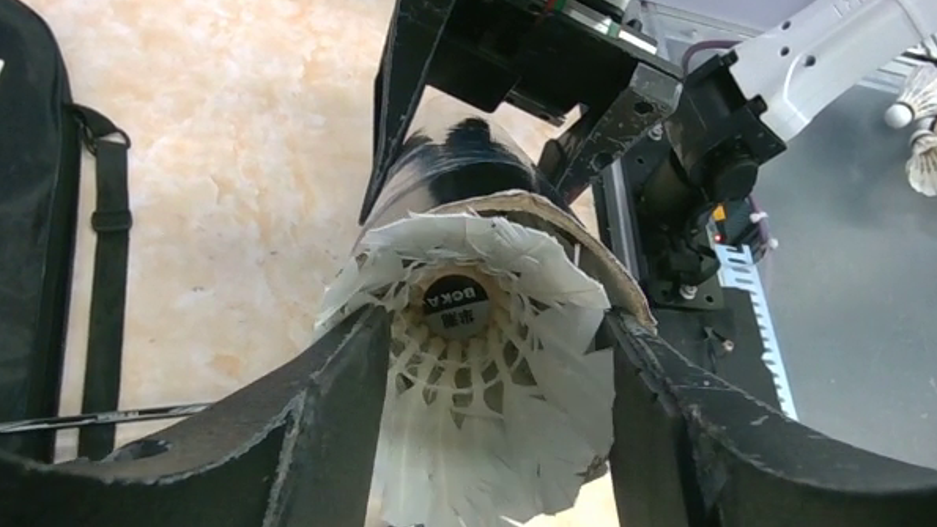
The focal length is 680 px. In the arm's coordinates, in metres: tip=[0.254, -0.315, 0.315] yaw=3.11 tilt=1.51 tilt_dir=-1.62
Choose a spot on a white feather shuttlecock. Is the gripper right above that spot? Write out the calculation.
White feather shuttlecock: pixel (495, 438)
Where the gripper would land: (489, 325)
Error right in the image: about 0.006 m
Error up in the image: about -0.019 m
Image right, in the arm's axes = (cos(yaw), sin(yaw)) = (cos(3.11), sin(3.11)) = (-1.000, 0.032)
Image up, in the arm's axes = (-sin(yaw), cos(yaw)) = (-0.032, -1.000)
Move = error right * image right + error up * image up = 0.006 * (-1.000, 0.032) + (-0.019) * (-0.032, -1.000) = (-0.005, 0.019) m
Target = tip + move = (0.254, -0.315) + (-0.005, 0.019) = (0.249, -0.296) m
Length of the move = sqrt((-0.005)^2 + 0.019^2) = 0.01965 m
Lined up (within 0.02 m)? 0.01965 < 0.02, so yes
